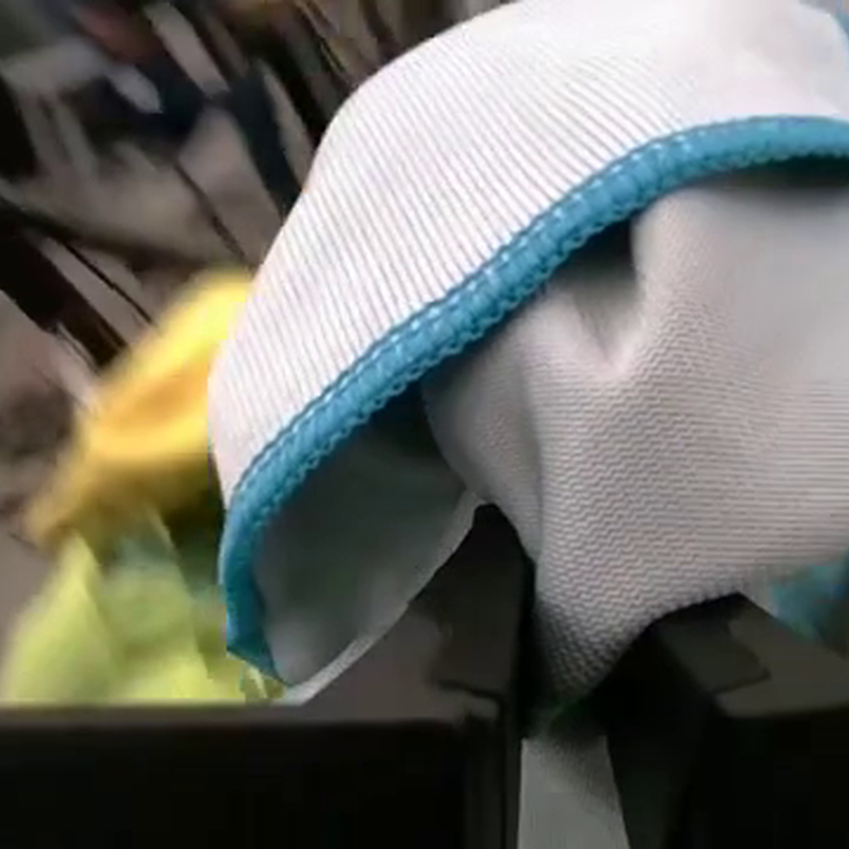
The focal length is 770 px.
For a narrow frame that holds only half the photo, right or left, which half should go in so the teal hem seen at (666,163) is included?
right

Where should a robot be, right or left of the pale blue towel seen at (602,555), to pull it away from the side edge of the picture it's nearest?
left

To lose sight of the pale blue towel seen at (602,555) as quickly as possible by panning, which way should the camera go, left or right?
left

